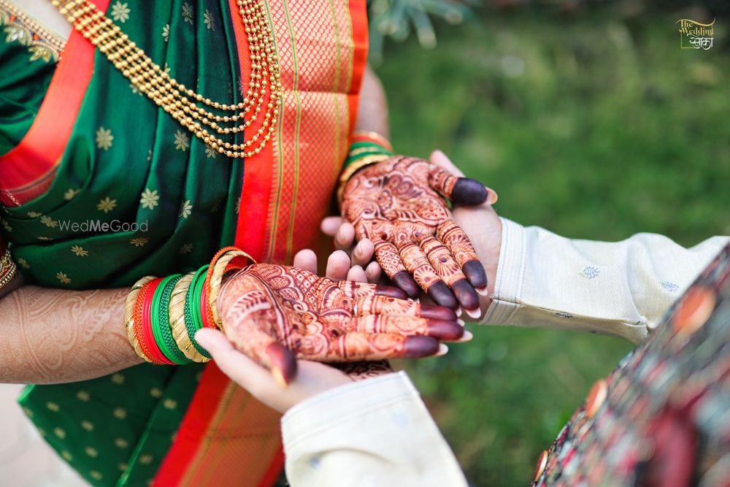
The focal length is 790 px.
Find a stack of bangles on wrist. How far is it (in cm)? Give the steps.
Pixel: (178, 311)
Endpoints: (136, 352), (239, 250)
Size in pixels = sqrt((239 - 136)^2 + (352 - 250)^2) = 145 px
Real size: about 10.6 cm
Depth = focal length * real size / size in pixels = 790 * 10.6 / 145 = 57.8 cm
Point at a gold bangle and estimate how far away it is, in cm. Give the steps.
Pixel: (130, 315)
Endpoints: (134, 352), (136, 282)
Size in pixels = sqrt((136 - 134)^2 + (352 - 282)^2) = 70 px
Real size: about 5.2 cm
Depth = focal length * real size / size in pixels = 790 * 5.2 / 70 = 58.7 cm
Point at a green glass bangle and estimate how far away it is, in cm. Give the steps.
Pixel: (191, 313)
Endpoints: (198, 269), (201, 355)
Size in pixels = sqrt((201 - 198)^2 + (355 - 269)^2) = 86 px
Real size: about 6.1 cm
Depth = focal length * real size / size in pixels = 790 * 6.1 / 86 = 56.0 cm
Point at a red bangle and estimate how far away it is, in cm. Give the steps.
Pixel: (149, 326)
Endpoints: (150, 282), (158, 361)
Size in pixels = sqrt((158 - 150)^2 + (361 - 282)^2) = 79 px
Real size: about 5.8 cm
Depth = focal length * real size / size in pixels = 790 * 5.8 / 79 = 58.0 cm
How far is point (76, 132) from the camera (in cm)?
52.7
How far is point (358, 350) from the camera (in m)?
0.528
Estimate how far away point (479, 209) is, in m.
0.679
